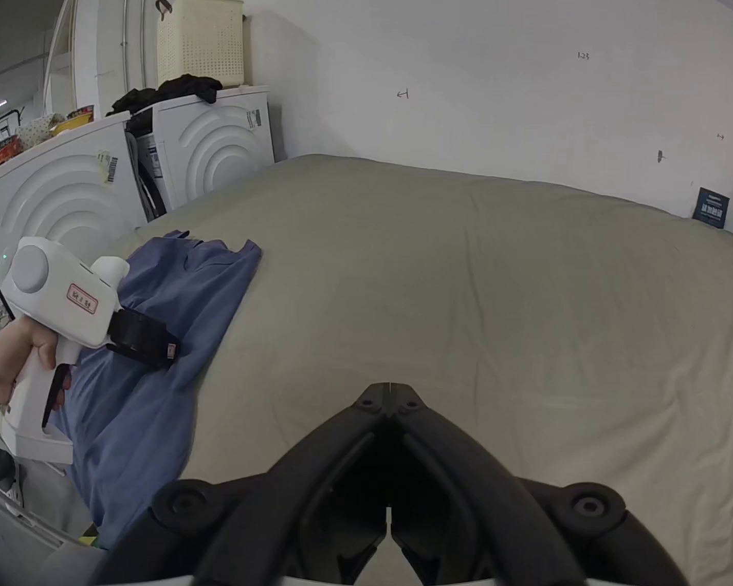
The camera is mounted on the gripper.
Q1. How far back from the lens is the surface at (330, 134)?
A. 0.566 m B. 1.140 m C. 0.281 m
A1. B

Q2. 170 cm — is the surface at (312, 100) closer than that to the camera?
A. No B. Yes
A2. B

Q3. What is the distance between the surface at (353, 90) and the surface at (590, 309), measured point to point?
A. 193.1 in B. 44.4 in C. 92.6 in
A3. B

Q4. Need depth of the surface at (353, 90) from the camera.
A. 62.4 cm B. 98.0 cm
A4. B

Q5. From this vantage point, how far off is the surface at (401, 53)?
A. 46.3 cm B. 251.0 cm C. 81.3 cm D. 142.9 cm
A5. C

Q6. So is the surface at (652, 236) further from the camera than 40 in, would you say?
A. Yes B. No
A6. B

